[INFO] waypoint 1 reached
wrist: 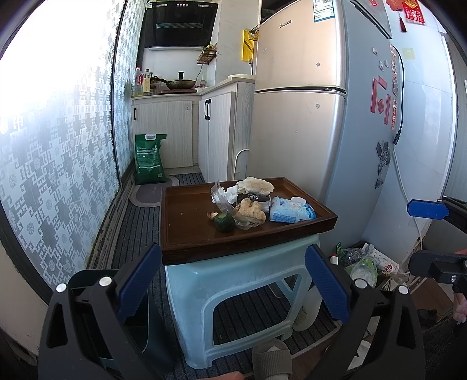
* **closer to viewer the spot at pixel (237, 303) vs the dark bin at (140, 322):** the dark bin at (140, 322)
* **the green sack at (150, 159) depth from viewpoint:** 52.8 inches
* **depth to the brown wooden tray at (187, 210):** 11.5 inches
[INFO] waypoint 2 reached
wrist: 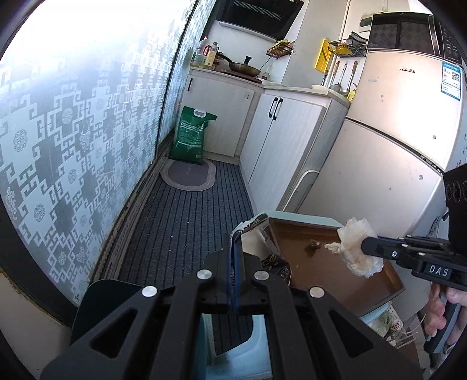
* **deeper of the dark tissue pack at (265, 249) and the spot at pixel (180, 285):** the dark tissue pack at (265, 249)
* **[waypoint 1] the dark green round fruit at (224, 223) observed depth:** 9.5 inches
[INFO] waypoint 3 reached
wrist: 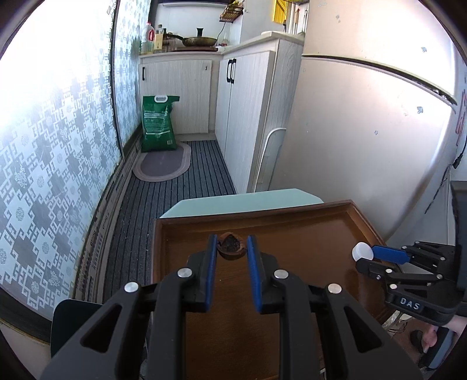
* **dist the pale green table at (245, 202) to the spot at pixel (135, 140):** 47.0 inches
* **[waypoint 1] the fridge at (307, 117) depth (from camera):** 14.3 inches
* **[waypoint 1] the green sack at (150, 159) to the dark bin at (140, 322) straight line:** 47.8 inches
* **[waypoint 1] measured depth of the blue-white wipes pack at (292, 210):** 10.5 inches
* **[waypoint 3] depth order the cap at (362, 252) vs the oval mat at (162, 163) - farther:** the oval mat
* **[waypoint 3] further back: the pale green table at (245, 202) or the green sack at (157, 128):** the green sack
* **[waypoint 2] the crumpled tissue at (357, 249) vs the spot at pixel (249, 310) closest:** the spot at pixel (249, 310)
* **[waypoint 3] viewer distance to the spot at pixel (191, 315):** 4.7 inches
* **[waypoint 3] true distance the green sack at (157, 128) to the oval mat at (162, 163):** 11.0 inches
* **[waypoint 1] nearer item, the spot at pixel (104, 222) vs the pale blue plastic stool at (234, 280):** the pale blue plastic stool at (234, 280)
